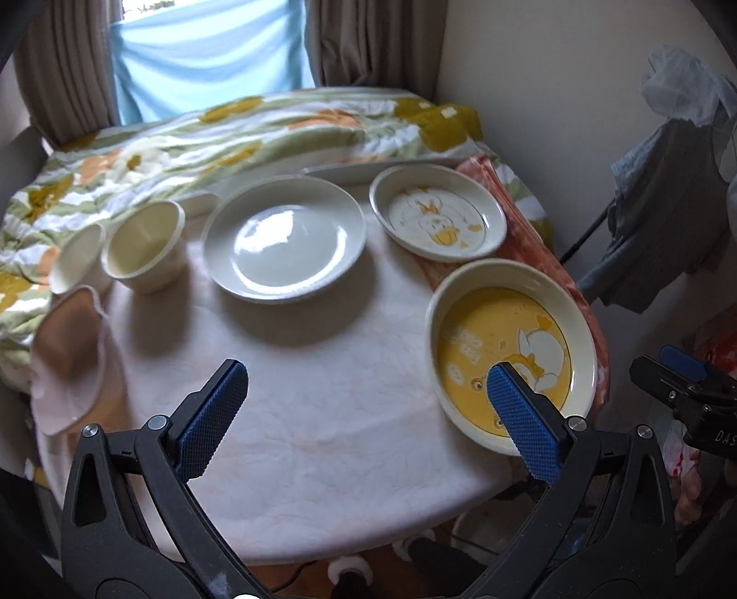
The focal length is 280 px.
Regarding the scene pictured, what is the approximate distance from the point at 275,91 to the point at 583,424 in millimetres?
1632

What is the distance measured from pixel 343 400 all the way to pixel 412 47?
4.877ft

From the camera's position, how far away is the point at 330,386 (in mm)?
237

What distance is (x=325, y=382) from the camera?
0.785ft

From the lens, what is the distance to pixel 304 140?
64.4 cm

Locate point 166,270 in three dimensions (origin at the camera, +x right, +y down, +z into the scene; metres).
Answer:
(-0.204, -0.014, 0.234)

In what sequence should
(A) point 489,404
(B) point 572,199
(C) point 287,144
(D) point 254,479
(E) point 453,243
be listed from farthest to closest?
1. (B) point 572,199
2. (C) point 287,144
3. (E) point 453,243
4. (A) point 489,404
5. (D) point 254,479

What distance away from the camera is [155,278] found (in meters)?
0.228

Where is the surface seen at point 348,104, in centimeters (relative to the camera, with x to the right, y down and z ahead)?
(-7.7, -67.2, 91.3)

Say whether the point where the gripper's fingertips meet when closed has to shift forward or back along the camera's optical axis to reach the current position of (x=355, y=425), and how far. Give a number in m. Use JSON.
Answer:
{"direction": "forward", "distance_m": 0.089}

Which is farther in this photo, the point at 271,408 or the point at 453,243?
the point at 453,243

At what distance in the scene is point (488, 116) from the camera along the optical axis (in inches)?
37.74

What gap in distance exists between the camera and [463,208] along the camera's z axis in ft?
1.254

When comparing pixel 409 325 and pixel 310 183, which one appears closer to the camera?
pixel 409 325

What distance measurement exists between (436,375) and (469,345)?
6.2cm

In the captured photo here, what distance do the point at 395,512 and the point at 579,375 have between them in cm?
23.1

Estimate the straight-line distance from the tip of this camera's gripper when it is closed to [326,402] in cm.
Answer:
12.4

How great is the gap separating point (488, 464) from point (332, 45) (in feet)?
5.080

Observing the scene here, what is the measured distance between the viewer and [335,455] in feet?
0.666

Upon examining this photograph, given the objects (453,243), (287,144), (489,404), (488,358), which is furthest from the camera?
(287,144)

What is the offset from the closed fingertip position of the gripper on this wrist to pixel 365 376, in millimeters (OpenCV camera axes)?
(-2, 47, 115)

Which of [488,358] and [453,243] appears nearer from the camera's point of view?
[488,358]

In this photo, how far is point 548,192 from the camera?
80.6 cm

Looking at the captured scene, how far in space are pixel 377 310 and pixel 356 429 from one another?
11.9 cm

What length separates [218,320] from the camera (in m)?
0.258

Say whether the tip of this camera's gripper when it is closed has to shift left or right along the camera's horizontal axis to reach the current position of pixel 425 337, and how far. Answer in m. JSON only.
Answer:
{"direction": "right", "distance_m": 0.049}

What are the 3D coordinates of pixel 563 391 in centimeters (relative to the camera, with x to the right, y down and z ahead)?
(20.6, 11.4, 23.3)
